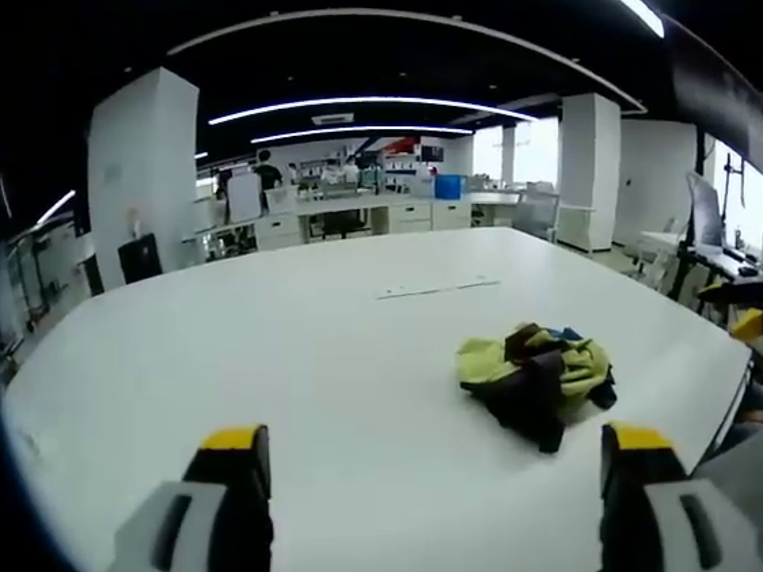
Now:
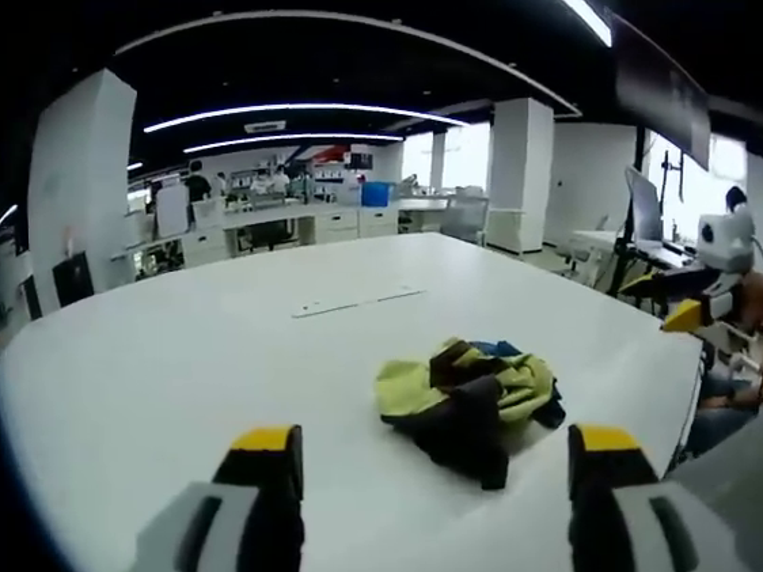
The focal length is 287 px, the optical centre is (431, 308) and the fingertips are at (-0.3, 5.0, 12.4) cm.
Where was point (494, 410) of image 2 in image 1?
[557, 383]
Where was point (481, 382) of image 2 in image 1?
[550, 356]
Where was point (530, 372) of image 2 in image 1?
[589, 355]
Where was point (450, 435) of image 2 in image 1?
[517, 402]
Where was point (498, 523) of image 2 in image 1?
[550, 482]
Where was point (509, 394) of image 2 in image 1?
[571, 372]
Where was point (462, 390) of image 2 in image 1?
[535, 361]
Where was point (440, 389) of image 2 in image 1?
[513, 362]
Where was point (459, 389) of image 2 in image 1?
[532, 360]
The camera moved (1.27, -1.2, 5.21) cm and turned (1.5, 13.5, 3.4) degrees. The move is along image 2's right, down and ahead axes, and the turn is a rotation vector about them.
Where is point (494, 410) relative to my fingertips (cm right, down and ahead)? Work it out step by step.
In image 1: (557, 383)
Lens distortion: small
With the camera's turn undone = (557, 383) rotated by (-1.5, -13.5, -3.4) degrees = (487, 380)
Parallax in y = 380 - 410 = -30 px
Pixels from centre = 380 - 308 = 72 px
Depth = (focal length · move down - pixels from centre · move ahead) / parallax = (287 · (-1.2) - 72 · 5.21) / (-30) = (-344.4 - 375.12) / (-30) = -719.52 / (-30) = 24.0 cm
Right of the camera ≈ 5.6 cm
Down from the camera ≈ 9.1 cm
Offset = (right, down, depth) - fingertips = (5.6, 9.1, 24.0) - (-0.3, 5.0, 12.4) = (5.9, 4.1, 11.6) cm
Would the fingertips close on that exact spot? no
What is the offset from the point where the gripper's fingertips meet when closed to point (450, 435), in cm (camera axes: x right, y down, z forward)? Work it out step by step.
In image 1: (517, 402)
Lens distortion: too large to triangulate
Estimated depth ≈ 25.1 cm
Right of the camera ≈ 1.7 cm
Down from the camera ≈ 12.0 cm
Offset = (right, down, depth) - fingertips = (1.7, 12.0, 25.1) - (-0.3, 5.0, 12.4) = (2.0, 7.0, 12.7) cm
Would the fingertips close on that exact spot? no
